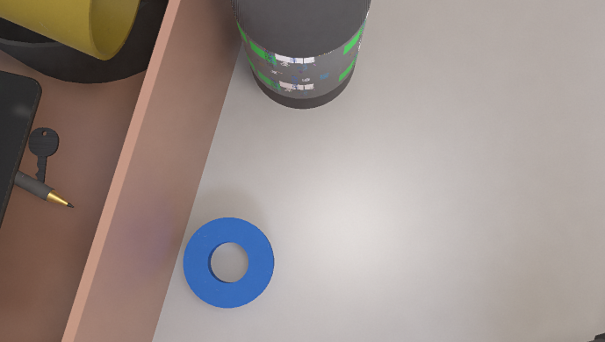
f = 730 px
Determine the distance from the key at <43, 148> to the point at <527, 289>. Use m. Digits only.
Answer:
0.41
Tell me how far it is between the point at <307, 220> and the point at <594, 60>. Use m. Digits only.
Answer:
0.27
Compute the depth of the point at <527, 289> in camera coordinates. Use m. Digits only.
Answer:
0.58
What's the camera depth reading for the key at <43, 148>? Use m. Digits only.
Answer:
0.59
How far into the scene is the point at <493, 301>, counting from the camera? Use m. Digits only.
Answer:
0.58
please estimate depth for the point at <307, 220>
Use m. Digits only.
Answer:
0.59
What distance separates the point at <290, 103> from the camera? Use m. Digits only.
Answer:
0.58
